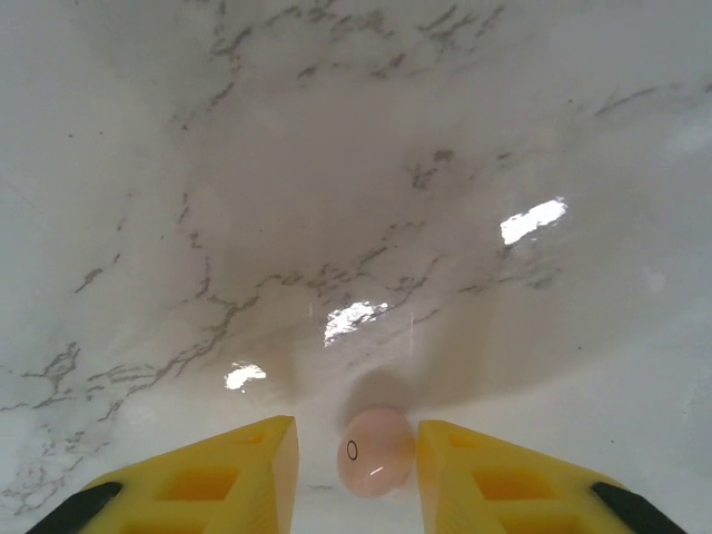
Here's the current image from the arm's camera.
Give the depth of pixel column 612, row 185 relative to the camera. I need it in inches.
2.9 in.

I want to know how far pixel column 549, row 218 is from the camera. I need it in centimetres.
7.7 cm.

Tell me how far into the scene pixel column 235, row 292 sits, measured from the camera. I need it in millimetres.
87 mm.

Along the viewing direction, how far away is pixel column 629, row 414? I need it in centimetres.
10.0 cm.

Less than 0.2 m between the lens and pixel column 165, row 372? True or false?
True.

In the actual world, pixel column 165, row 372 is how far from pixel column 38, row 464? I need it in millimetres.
53 mm.

